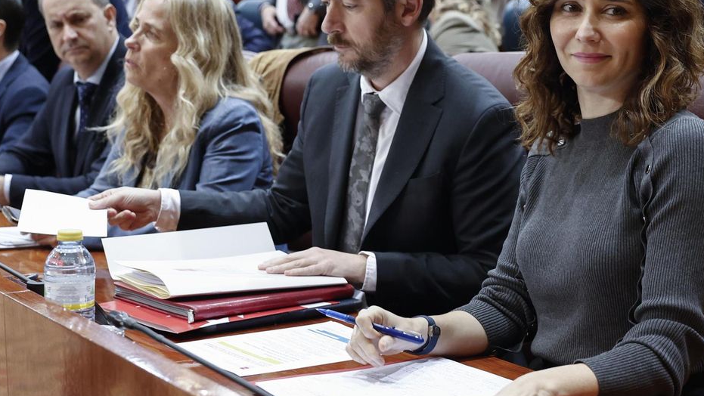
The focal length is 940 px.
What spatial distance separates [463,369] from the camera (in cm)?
128

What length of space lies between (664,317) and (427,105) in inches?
29.4

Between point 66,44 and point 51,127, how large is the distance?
1.08ft

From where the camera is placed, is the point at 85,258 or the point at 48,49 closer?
the point at 85,258

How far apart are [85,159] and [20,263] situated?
105 cm

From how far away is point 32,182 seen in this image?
2703mm

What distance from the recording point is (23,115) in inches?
137

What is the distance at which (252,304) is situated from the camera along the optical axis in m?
1.47

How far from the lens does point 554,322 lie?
1389mm

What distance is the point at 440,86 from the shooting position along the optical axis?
1834 mm

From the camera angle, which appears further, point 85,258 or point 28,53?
point 28,53

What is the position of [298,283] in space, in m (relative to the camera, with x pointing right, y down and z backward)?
(-0.09, 0.14, -1.52)

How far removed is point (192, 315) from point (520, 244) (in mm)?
505

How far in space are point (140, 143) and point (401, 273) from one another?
107 cm

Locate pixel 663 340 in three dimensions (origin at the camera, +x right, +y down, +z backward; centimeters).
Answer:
(38, 18, -117)

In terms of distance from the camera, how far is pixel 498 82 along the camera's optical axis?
2084 millimetres

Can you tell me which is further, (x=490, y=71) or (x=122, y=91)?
(x=122, y=91)

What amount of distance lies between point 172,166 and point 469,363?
1.26 meters

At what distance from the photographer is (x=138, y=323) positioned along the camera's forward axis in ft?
3.71

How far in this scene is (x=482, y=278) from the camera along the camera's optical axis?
1.74m

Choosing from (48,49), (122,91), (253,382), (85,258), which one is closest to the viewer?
(253,382)

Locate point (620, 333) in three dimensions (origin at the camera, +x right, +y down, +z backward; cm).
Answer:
(37, 19, -131)

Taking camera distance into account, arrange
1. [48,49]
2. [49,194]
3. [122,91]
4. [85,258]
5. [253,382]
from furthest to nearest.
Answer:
[48,49] > [122,91] > [49,194] > [85,258] > [253,382]
